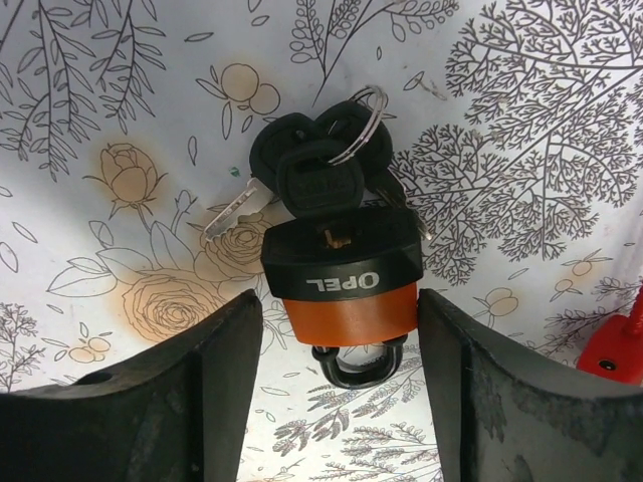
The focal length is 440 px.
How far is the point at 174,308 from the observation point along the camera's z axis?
16.1 centimetres

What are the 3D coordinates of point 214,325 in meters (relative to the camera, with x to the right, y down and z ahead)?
(-0.026, 0.021, 0.108)

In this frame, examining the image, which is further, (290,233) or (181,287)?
(181,287)

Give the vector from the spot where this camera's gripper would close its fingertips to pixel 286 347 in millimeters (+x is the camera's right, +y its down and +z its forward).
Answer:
(-20, 23, 24)

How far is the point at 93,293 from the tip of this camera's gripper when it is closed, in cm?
8.7

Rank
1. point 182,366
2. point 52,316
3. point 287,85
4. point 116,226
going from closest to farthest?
1. point 182,366
2. point 287,85
3. point 116,226
4. point 52,316

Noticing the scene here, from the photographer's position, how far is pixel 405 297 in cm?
12.9

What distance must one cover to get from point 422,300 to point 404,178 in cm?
3.9

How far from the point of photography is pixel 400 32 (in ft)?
0.353

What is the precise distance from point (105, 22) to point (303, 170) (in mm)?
59

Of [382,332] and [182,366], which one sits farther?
[382,332]

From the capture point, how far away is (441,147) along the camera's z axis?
125mm

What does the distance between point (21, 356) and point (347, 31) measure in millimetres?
173

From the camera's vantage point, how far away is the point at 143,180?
5.17 inches

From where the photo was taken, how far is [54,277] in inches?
6.01

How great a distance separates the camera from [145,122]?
12.1cm

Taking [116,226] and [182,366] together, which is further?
[116,226]

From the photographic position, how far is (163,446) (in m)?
0.069

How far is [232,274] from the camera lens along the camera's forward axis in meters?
0.152

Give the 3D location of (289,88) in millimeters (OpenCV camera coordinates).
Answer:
(-8, -40, 116)

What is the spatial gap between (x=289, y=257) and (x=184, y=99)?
0.167 feet

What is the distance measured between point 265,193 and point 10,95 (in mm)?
71

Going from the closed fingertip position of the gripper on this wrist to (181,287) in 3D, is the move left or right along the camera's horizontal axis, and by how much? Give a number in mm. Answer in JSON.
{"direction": "left", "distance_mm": 55}

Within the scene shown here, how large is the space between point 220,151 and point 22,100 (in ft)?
0.171

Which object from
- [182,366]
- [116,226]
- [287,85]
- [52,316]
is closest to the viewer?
[182,366]

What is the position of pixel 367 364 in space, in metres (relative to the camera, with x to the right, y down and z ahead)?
(0.018, 0.049, 0.172)

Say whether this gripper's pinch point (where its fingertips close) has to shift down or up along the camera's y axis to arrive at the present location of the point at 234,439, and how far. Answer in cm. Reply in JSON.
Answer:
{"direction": "down", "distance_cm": 3.1}
